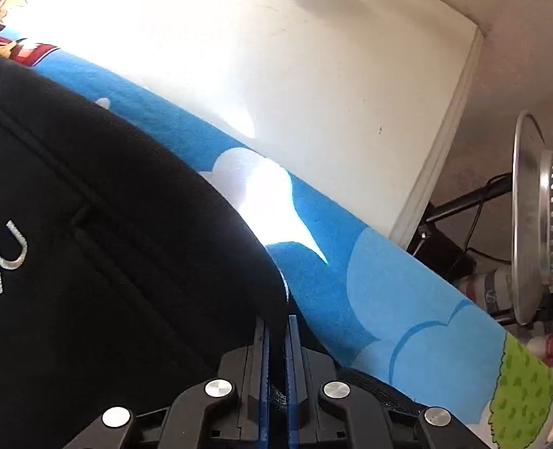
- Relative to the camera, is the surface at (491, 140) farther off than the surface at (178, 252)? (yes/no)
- Yes.
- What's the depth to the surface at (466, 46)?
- ~11.6 inches.
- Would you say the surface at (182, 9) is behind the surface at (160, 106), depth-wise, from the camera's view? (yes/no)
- Yes.
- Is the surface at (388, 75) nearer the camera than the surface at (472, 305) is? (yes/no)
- No.
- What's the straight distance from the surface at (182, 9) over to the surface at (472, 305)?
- ~13.1 inches.
